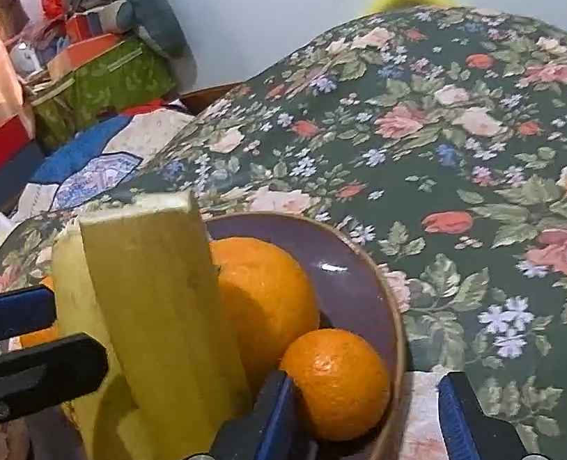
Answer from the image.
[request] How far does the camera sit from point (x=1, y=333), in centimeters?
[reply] 14.3 cm
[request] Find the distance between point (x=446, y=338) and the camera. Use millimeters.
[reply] 157 mm
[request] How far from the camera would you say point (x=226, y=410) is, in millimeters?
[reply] 106 mm
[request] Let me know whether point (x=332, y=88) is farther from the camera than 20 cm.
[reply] Yes
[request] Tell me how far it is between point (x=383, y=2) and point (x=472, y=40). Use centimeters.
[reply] 93.8 cm
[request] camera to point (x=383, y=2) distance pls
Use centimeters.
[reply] 120.7 cm
